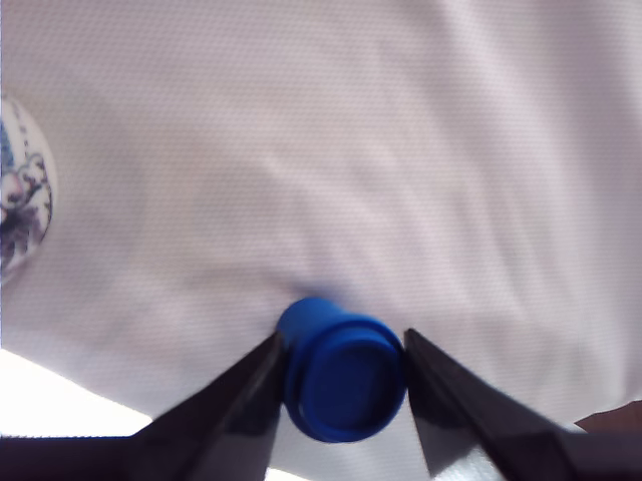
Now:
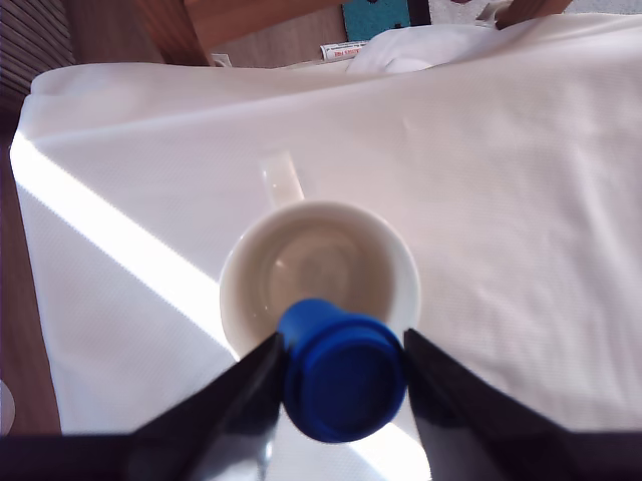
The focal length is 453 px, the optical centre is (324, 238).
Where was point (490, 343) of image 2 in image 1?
[298, 251]
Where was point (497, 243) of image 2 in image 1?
[288, 71]
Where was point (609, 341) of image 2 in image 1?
[492, 220]
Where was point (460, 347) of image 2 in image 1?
[248, 265]
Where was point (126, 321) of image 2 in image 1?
out of view
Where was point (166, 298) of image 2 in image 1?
out of view
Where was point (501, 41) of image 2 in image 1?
out of view
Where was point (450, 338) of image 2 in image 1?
[228, 252]
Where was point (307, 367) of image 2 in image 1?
moved
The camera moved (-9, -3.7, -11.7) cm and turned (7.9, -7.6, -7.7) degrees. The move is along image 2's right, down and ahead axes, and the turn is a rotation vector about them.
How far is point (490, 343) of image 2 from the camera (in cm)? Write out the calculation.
Match in image 1: (298, 251)
Lens distortion: small
Corrected for the turn = (298, 251) rotated by (-7.9, 7.6, 7.7) degrees = (352, 315)
Parallax in x = 352 - 490 = -138 px
Pixels from centre = 352 - 324 = 28 px
Depth = (focal length * move right - pixels from centre * move ahead) / parallax = (453 * (-9) - 28 * (-11.7)) / (-138) = (-4077 - (-327.6)) / (-138) = -3749.4 / (-138) = 27.2 cm
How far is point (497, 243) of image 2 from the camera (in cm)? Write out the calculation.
Match in image 1: (288, 71)
Lens distortion: small
Corrected for the turn = (288, 71) rotated by (-7.9, 7.6, 7.7) degrees = (366, 139)
Parallax in x = 366 - 497 = -131 px
Pixels from centre = 366 - 324 = 42 px
Depth = (focal length * move right - pixels from centre * move ahead) / parallax = (453 * (-9) - 42 * (-11.7)) / (-131) = (-4077 - (-491.4)) / (-131) = -3585.6 / (-131) = 27.4 cm
